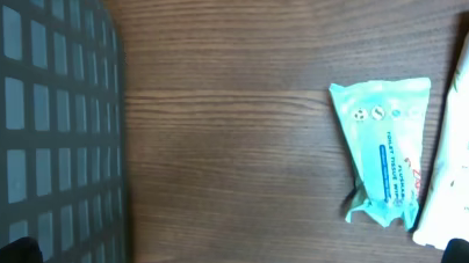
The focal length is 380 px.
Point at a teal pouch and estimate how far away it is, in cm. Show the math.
Location: (381, 107)
Edge pixels: (379, 82), (390, 224)
Apparent size = √((390 − 379)² + (224 − 82)²) = 142 px
Physical size ≈ 12.1 cm
Distance from the camera = focal length × physical size / apparent size = 380 × 12.1 / 142 = 32.4 cm
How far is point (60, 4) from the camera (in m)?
0.241
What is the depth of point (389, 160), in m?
0.309
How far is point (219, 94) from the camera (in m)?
0.365
